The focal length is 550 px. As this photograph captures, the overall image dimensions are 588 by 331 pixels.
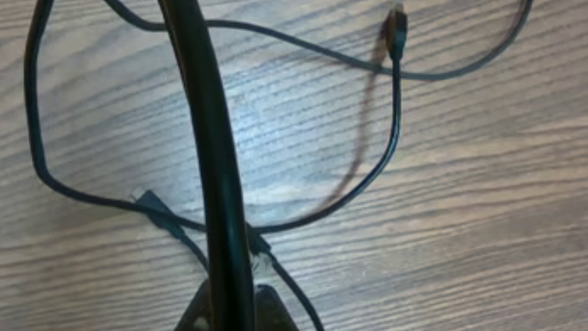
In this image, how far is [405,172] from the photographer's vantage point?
0.374m

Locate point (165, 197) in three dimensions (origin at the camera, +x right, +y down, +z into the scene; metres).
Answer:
(-0.079, 0.019, 0.337)

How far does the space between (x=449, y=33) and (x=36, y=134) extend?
0.281 metres

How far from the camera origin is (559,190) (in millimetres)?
399

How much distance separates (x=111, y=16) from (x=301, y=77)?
12.8 cm

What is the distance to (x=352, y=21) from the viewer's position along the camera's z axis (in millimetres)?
370

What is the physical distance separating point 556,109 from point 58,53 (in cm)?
33.9

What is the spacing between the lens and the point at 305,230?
356mm

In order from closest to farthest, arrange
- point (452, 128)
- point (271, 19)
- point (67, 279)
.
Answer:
1. point (67, 279)
2. point (271, 19)
3. point (452, 128)

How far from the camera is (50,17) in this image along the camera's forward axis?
12.79 inches

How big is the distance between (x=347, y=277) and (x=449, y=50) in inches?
6.66

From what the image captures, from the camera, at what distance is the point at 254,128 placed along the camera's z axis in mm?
351

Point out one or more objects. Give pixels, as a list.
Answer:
- thin black flexible cables [396, 131]

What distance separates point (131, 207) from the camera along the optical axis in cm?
33.1

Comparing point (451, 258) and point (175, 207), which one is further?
point (451, 258)

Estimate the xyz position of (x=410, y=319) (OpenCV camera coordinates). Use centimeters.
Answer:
(7.3, 9.8, 37.0)

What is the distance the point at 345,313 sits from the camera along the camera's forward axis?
360 millimetres

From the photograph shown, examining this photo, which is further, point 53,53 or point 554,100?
point 554,100
